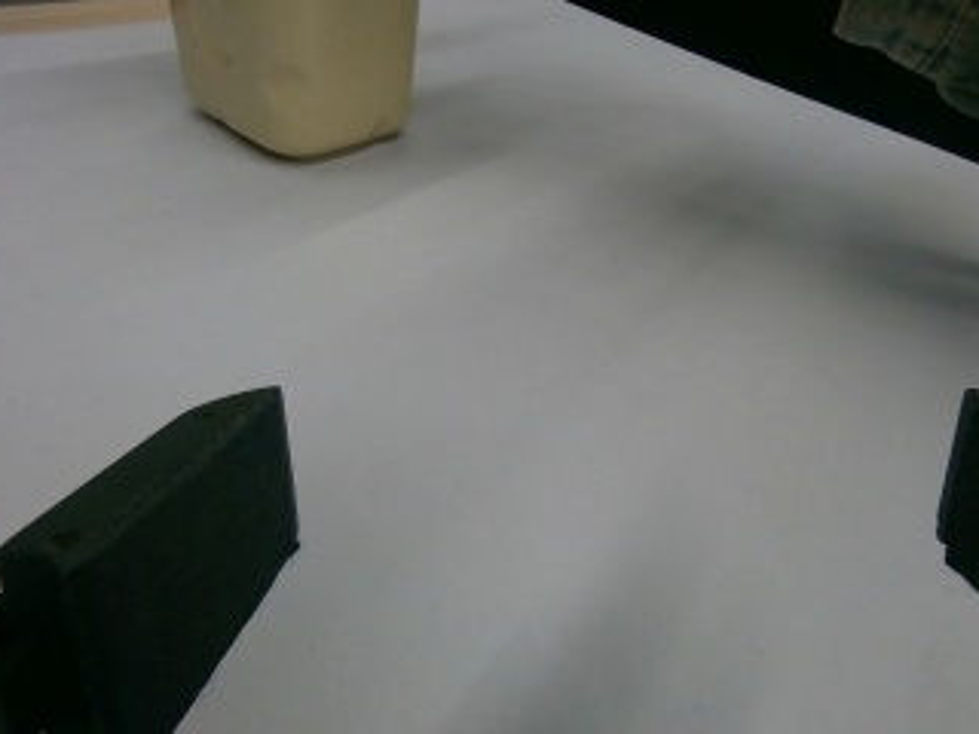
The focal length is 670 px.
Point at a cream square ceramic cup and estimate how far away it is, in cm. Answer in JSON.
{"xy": [298, 65], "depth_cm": 26.0}
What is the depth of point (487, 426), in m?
0.204
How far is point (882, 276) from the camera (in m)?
0.338
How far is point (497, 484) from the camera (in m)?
0.188
